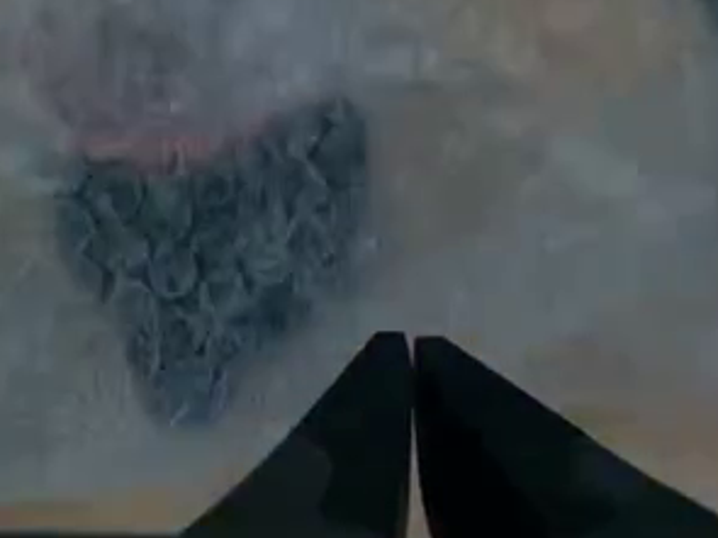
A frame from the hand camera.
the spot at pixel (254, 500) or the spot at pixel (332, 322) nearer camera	the spot at pixel (254, 500)
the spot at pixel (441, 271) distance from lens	29.3 cm
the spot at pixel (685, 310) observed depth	27.9 cm
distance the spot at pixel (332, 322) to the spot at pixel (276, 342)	2.1 cm
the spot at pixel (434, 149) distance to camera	31.9 cm
